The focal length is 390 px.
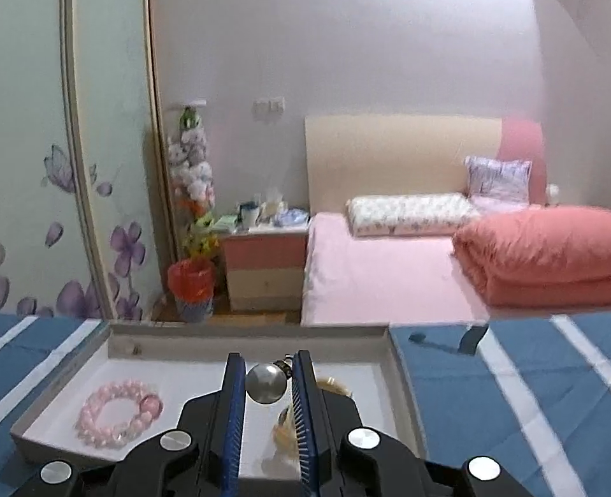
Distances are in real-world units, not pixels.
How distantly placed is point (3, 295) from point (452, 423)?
1.31 m

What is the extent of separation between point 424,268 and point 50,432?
1379 millimetres

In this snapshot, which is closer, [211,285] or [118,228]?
[118,228]

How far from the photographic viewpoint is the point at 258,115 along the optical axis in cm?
220.4

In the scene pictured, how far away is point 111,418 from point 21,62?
139.7 cm

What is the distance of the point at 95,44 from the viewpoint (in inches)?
58.58

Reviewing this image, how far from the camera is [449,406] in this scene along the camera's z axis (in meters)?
0.32

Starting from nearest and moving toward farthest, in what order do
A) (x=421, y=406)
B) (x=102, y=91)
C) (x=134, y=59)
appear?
(x=421, y=406), (x=102, y=91), (x=134, y=59)

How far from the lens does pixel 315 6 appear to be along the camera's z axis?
200.9 cm

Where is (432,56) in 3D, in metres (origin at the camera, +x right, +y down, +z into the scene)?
(0.769, -1.132, 2.053)

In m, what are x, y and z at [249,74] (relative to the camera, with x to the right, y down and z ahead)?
(-0.311, -1.021, 2.141)

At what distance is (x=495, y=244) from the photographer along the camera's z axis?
3.706ft

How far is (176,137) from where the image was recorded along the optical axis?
2107 millimetres

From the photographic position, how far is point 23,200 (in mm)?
1120

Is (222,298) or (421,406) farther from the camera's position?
(222,298)

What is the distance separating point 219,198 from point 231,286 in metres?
0.56

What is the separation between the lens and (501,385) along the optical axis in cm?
33.9
